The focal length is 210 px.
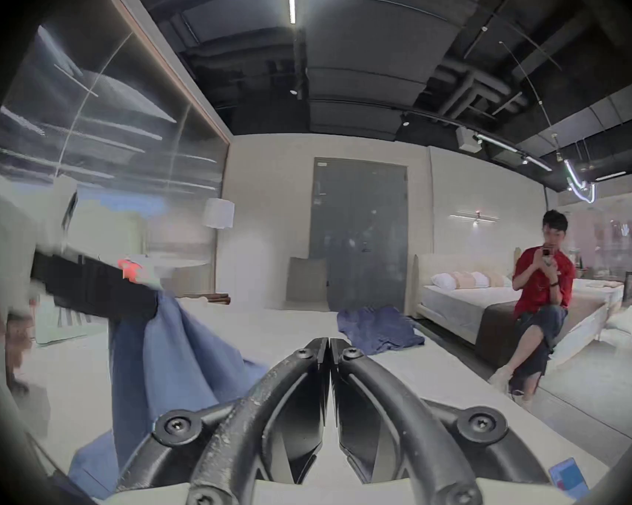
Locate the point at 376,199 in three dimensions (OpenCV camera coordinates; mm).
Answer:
(866, -780, 2904)

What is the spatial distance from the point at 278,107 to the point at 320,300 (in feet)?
10.262

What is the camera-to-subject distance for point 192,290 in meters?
2.242

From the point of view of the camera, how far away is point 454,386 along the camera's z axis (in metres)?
0.418

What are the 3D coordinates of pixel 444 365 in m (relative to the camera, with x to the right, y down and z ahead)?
(0.420, 0.376, 0.540)

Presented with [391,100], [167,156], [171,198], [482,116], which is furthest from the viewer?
[482,116]

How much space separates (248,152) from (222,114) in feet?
3.639

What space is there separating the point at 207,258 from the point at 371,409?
9.710ft

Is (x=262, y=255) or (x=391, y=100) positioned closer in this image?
(x=391, y=100)

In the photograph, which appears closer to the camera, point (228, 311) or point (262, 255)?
point (228, 311)

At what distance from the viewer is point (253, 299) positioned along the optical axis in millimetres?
2817

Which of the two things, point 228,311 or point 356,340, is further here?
point 228,311

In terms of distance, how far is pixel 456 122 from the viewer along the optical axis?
208.1cm

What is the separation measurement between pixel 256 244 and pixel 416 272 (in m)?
2.280

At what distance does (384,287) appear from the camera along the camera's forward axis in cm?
289.0

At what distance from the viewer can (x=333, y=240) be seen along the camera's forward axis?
2.896 metres

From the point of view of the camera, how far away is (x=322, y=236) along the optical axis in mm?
2896

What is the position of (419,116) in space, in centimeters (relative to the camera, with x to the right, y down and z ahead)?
(178.9, -242.7, 290.8)

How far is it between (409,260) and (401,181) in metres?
1.204

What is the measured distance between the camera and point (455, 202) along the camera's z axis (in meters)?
2.847

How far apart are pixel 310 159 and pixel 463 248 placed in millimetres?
2772

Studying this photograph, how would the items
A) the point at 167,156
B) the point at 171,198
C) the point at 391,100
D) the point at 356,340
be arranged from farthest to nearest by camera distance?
the point at 391,100
the point at 171,198
the point at 167,156
the point at 356,340

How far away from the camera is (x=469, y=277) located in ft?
7.523
